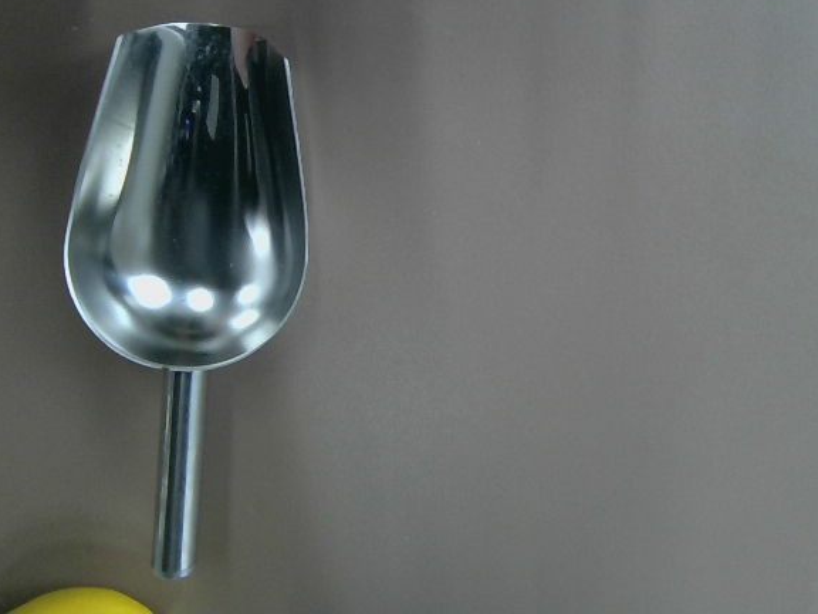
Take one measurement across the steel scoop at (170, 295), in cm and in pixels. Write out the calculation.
True size ≈ 8.9 cm
Opposite edges: (65, 272), (283, 321)
Size in pixels = √((283 − 65)² + (321 − 272)²) = 223 px
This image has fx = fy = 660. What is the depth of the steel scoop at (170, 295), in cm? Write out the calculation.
Depth = focal length × true size ÷ size in pixels = 660 × 8.9 ÷ 223 = 26.3 cm
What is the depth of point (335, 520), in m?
0.353
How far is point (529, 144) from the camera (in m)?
0.317
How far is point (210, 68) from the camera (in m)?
0.281
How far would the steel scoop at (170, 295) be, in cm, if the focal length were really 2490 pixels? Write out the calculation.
Depth = focal length × true size ÷ size in pixels = 2490 × 8.9 ÷ 223 = 99.4 cm
